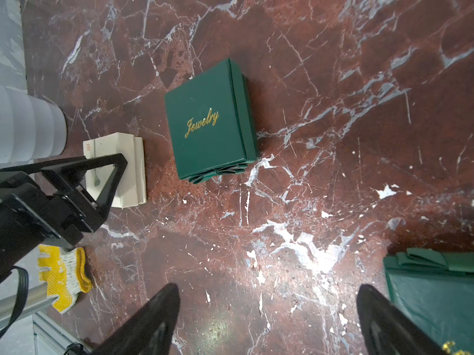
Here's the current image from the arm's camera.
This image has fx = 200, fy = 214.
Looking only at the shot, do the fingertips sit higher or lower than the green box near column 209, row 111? The fingertips are lower in the shot.
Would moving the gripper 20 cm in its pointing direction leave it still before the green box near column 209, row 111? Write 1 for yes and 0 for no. 0
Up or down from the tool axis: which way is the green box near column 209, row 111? It's up.
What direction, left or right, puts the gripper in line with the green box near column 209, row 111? The green box near column 209, row 111? left.
